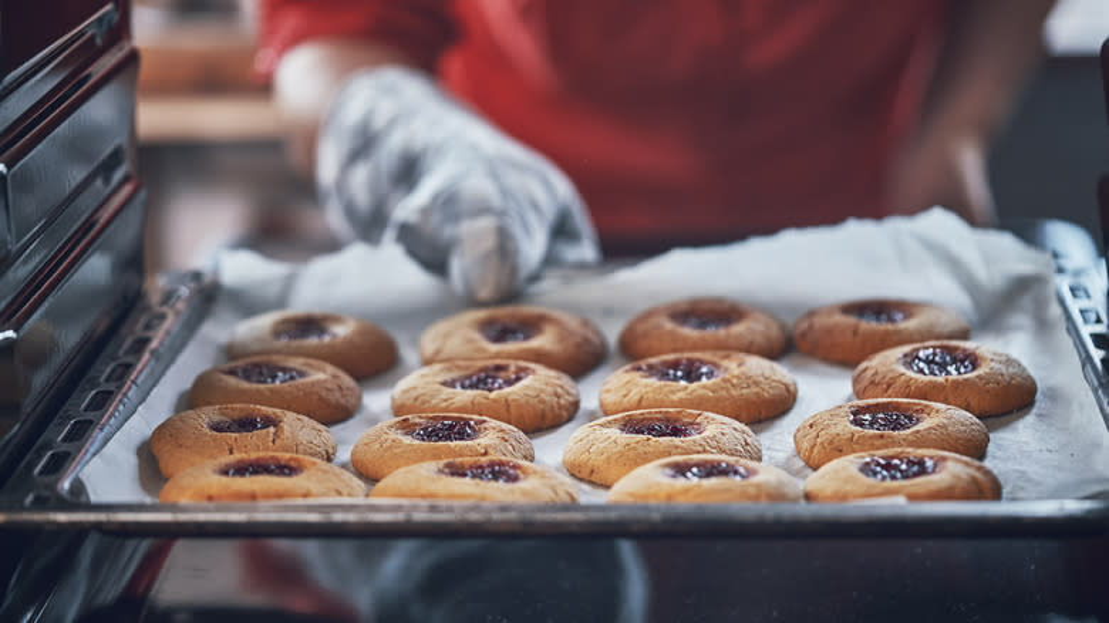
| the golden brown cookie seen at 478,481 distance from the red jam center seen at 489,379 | 0.112 m. |
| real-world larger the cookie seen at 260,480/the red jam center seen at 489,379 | The cookie. |
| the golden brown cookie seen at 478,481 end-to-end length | 0.062 m. |
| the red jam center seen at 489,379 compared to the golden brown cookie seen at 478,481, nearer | The golden brown cookie. |
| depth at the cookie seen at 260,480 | 0.531 m. |
